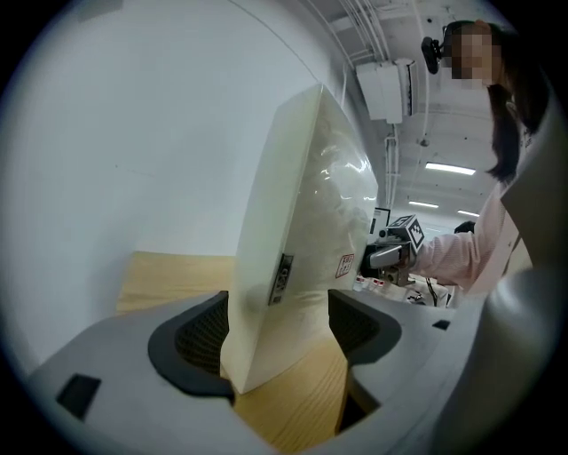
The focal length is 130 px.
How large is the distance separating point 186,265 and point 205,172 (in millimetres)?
320

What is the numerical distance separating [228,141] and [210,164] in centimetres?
12.2

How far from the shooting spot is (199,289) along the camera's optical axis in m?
0.275

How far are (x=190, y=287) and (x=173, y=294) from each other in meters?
0.052

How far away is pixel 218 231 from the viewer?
0.498 metres

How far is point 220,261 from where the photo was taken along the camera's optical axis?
469 millimetres

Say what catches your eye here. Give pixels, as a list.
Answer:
- folder (302, 249)

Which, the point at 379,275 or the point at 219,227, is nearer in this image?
the point at 379,275

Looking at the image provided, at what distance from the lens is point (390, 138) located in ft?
5.899

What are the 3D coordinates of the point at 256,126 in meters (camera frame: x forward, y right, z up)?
(0.521, -0.128, 0.458)

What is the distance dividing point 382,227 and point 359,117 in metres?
2.199

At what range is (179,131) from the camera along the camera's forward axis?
319 mm

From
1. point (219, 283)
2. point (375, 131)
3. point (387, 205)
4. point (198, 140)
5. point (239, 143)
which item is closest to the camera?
point (219, 283)

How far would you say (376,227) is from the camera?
1.009 m

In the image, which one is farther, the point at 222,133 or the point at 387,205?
the point at 387,205

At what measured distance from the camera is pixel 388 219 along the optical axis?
3.138ft

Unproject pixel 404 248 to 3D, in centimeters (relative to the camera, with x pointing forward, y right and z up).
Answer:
(21.6, 24.4, -4.4)

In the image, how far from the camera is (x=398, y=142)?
178.2cm
